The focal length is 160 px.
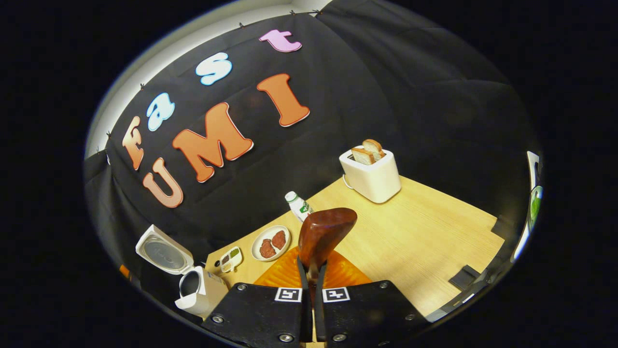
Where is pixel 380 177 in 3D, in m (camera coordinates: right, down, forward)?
(0.212, -0.001, 0.425)

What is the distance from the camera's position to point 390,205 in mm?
458

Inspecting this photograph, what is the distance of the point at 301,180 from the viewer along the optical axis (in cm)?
82.0

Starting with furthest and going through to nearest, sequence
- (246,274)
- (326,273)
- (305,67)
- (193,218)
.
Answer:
(193,218)
(305,67)
(246,274)
(326,273)

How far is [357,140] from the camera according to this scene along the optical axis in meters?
0.806

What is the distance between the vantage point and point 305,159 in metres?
0.790

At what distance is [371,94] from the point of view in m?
0.711

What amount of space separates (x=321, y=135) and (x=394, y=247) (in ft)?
2.156

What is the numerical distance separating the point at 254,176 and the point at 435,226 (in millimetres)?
785

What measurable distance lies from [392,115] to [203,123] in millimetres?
1051

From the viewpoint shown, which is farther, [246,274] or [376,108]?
[376,108]

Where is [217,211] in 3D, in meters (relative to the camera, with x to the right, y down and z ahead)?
(-0.530, 0.223, 0.758)

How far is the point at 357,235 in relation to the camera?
0.427 meters

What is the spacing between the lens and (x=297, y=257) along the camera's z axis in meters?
0.104

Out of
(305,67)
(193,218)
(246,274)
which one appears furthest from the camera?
(193,218)

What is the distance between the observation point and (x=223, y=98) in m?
0.569

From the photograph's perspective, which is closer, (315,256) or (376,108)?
(315,256)

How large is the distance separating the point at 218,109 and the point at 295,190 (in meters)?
0.634

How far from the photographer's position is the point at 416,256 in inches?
9.97

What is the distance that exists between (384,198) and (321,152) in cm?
44.3

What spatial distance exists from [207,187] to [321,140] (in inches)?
26.61

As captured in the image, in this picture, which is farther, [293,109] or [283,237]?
[293,109]

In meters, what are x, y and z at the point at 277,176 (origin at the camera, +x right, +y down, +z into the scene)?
(-0.163, -0.010, 0.780)
